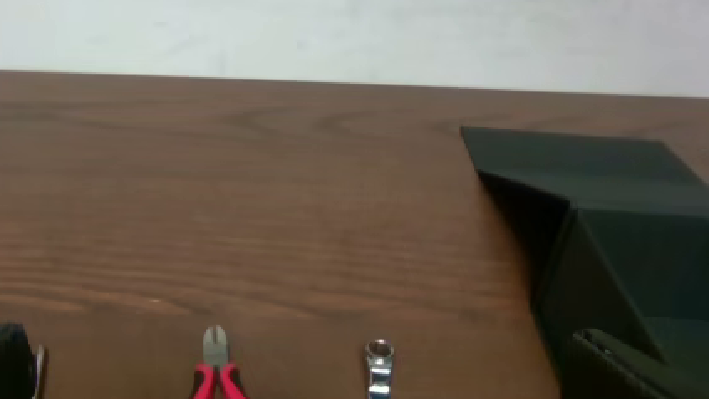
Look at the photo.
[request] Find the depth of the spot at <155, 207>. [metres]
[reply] About 0.393 m.
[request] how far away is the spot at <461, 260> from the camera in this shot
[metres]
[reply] About 0.384 m.
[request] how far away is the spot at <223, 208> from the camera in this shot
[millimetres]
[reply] About 401 mm.
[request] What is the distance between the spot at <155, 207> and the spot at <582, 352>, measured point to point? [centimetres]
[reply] About 35.2 cm.
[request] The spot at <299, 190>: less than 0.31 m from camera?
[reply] No.
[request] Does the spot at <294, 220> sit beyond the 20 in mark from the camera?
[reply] No.
